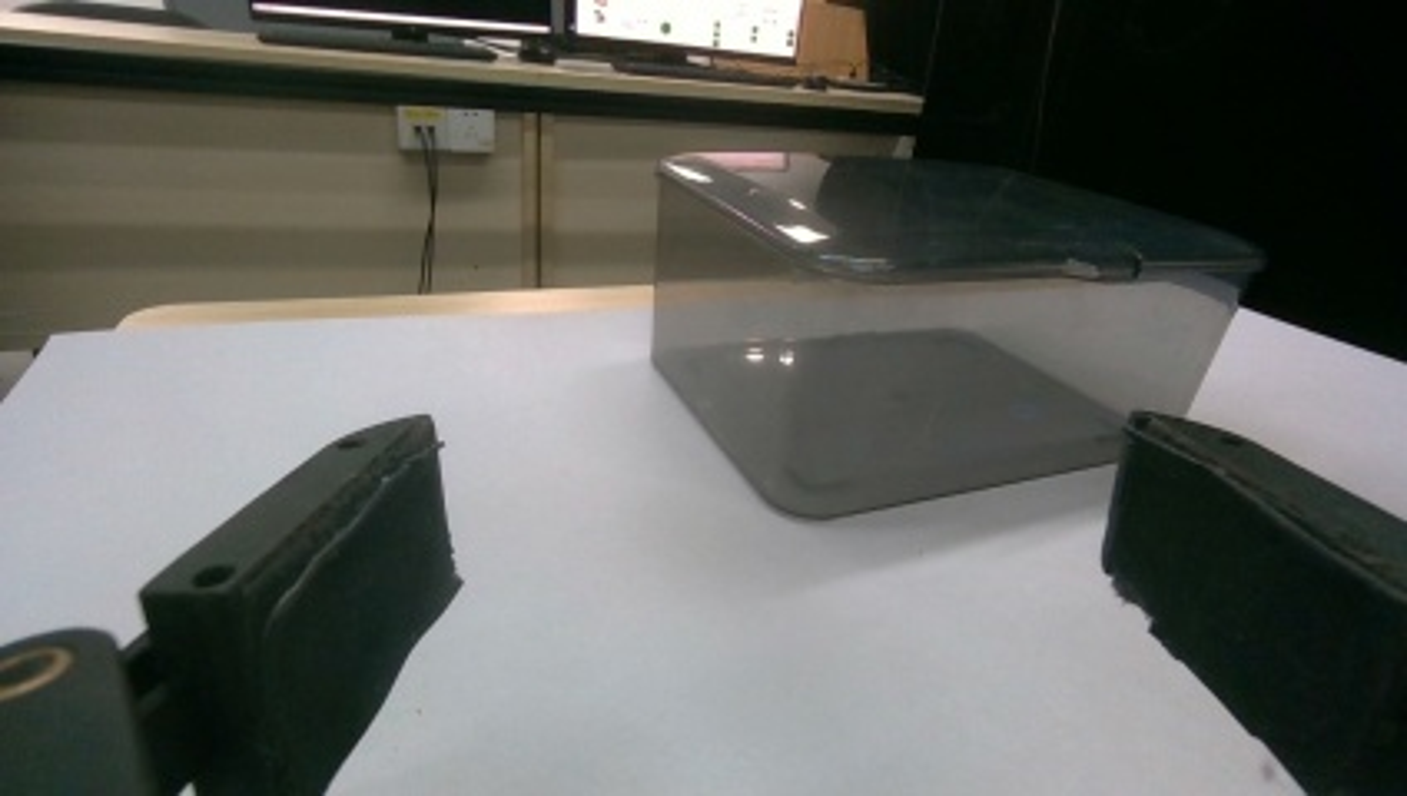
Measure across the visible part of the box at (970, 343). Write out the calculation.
True size ≈ 24.9 cm
Opposite edges: (656, 326), (1209, 357)
Apparent size = √((1209 - 656)² + (357 - 326)²) = 554 px
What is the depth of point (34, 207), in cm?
112.8
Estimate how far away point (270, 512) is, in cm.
6.8
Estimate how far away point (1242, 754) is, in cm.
19.5
